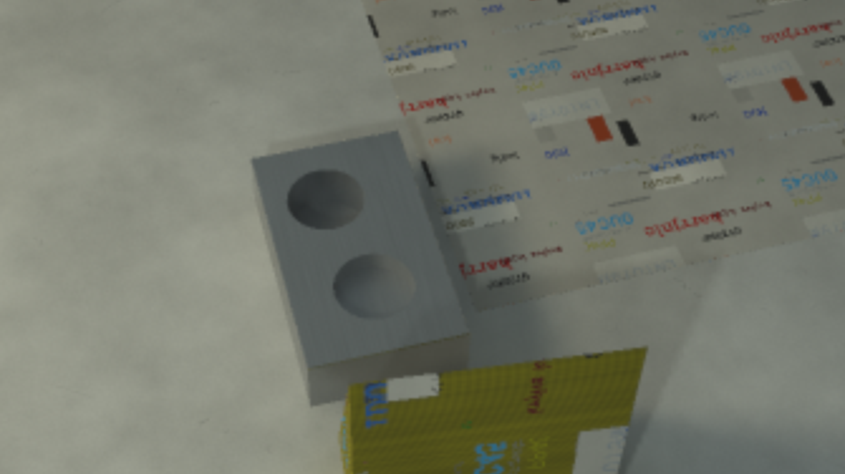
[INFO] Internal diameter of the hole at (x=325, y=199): 3 cm
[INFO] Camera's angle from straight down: 38 degrees
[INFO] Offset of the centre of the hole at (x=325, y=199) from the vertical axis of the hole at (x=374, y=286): 4 cm
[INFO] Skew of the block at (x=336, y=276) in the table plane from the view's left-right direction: 75 degrees
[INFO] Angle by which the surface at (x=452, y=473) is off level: 90 degrees
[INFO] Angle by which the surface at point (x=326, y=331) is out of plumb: 90 degrees
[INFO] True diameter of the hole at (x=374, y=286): 3 cm
